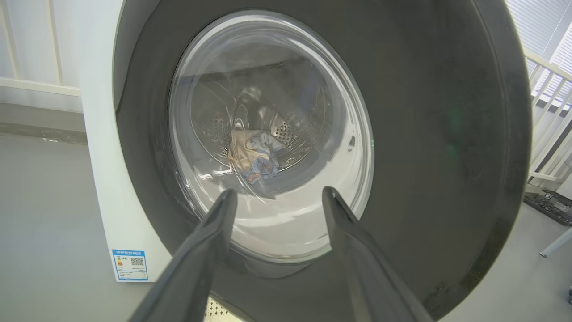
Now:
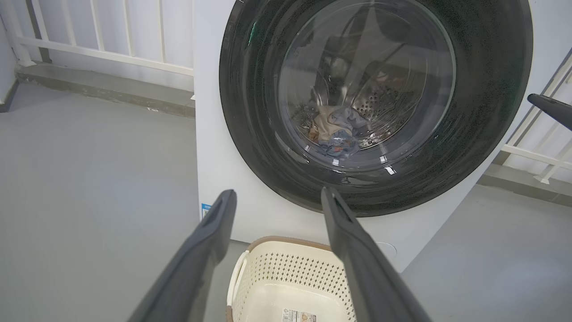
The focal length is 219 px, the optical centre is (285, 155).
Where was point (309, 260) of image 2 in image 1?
hidden
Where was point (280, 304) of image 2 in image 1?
out of view
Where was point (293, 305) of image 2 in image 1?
out of view
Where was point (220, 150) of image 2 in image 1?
[126, 190]
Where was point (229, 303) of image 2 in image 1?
out of view
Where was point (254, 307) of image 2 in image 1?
out of view
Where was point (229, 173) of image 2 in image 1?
[140, 213]
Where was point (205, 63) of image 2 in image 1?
[96, 100]
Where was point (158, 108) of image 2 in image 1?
[57, 138]
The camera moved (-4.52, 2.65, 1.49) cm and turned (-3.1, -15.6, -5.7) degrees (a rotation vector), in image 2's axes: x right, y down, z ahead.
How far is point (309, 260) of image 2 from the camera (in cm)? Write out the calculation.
Match in image 1: hidden, so can't triangulate
Estimated depth ≈ 48.4 cm
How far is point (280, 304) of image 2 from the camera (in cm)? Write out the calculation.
Match in image 1: out of view, so can't triangulate
Estimated depth ≈ 47.4 cm
